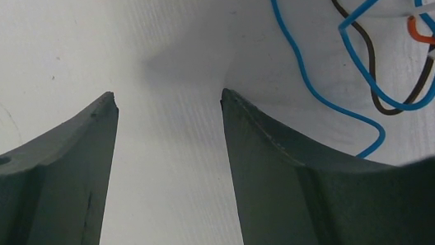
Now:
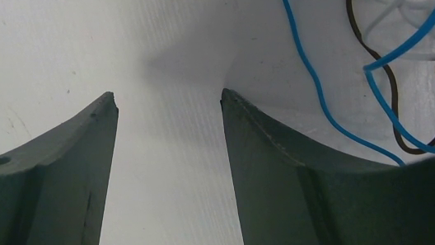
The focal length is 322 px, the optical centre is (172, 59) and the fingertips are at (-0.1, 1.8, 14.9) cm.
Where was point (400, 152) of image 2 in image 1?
[379, 116]
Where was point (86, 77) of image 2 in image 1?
[71, 63]
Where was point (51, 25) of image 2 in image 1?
[34, 11]
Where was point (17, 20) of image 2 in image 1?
[0, 7]
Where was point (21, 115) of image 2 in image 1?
[7, 106]
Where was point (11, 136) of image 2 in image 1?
out of view
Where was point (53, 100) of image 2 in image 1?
[39, 88]
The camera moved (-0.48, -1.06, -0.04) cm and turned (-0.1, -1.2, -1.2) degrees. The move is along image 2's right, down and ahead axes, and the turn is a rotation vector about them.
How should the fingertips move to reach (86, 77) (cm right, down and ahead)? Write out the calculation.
In image 1: (71, 63)
Lens distortion: small
Corrected for the turn = (71, 63) rotated by (0.1, 1.2, 1.2) degrees = (78, 60)
Parallax in y = 60 - 77 = -17 px
Pixels from centre = 60 - 59 = 1 px
Depth = (focal length · move down - pixels from centre · move ahead) / parallax = (322 · (-1.06) - 1 · (-0.04)) / (-17) = (-341.32 - (-0.04)) / (-17) = -341.28 / (-17) = 20.1 cm
Right of the camera = (x - centre x) · depth / focal length = (86 - 172) · 20.1 / 322 = -5.4 cm
Down from the camera = (y - centre y) · depth / focal length = (77 - 59) · 20.1 / 322 = 1.1 cm
Offset = (right, down, depth) - fingertips = (-5.4, 1.1, 20.1) - (-0.1, 1.8, 14.9) = (-5.3, -0.7, 5.2) cm
Between the fingers? no
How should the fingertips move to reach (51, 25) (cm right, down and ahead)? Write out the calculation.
In image 1: (34, 11)
Lens distortion: small
Corrected for the turn = (34, 11) rotated by (0.1, 1.2, 1.2) degrees = (43, 8)
Parallax in y = 8 - 25 = -17 px
Pixels from centre = 8 - 59 = -51 px
Depth = (focal length · move down - pixels from centre · move ahead) / parallax = (322 · (-1.06) - (-51) · (-0.04)) / (-17) = (-341.32 - 2.04) / (-17) = -343.36 / (-17) = 20.2 cm
Right of the camera = (x - centre x) · depth / focal length = (51 - 172) · 20.2 / 322 = -7.6 cm
Down from the camera = (y - centre y) · depth / focal length = (25 - 59) · 20.2 / 322 = -2.1 cm
Offset = (right, down, depth) - fingertips = (-7.6, -2.1, 20.2) - (-0.1, 1.8, 14.9) = (-7.5, -3.9, 5.3) cm
Between the fingers? no
